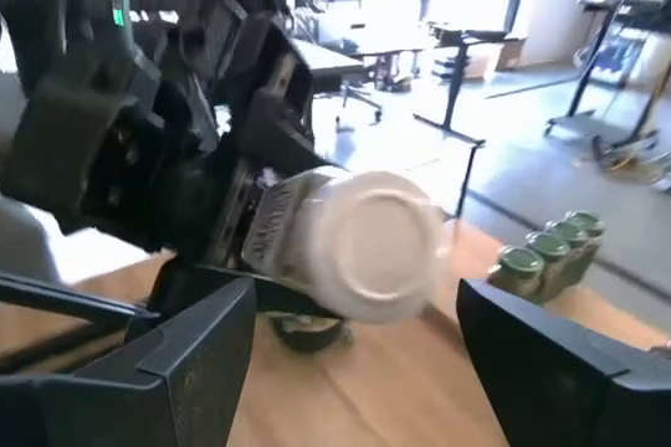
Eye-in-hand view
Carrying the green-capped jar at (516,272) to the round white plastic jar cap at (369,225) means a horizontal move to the left in the frame.
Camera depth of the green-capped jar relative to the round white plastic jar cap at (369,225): farther.
